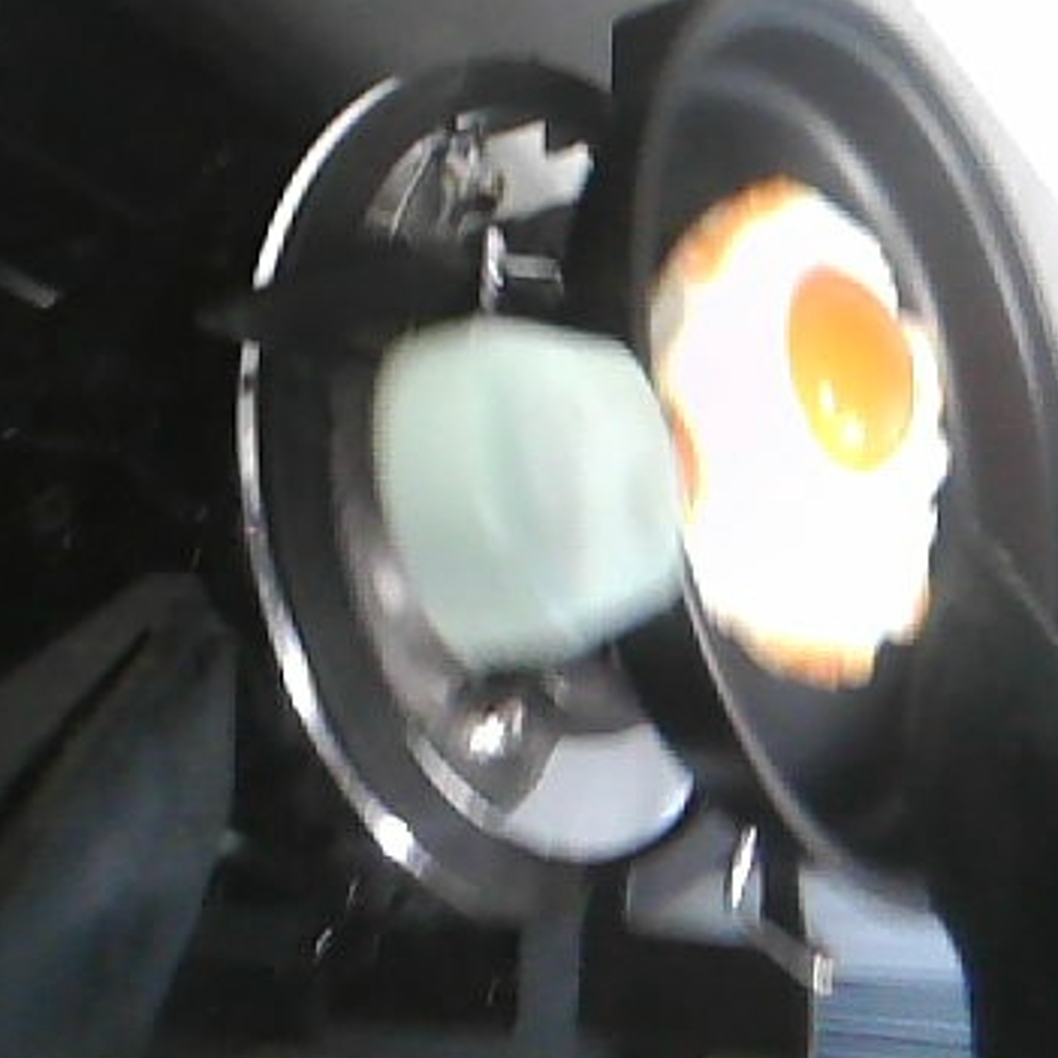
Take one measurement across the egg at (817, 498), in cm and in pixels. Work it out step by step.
Actual size: about 9.7 cm
Endpoints: (764, 183), (850, 685)
Apparent size = sqrt((850 - 764)^2 + (685 - 183)^2) = 509 px
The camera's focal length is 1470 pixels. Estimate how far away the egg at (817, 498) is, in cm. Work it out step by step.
Depth = focal length * actual size / apparent size = 1470 * 9.7 / 509 = 28.0 cm
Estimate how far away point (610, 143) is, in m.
0.231
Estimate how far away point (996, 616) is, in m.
0.106
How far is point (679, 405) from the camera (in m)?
0.246
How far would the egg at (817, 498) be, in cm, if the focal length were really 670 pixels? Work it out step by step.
Depth = focal length * actual size / apparent size = 670 * 9.7 / 509 = 12.8 cm
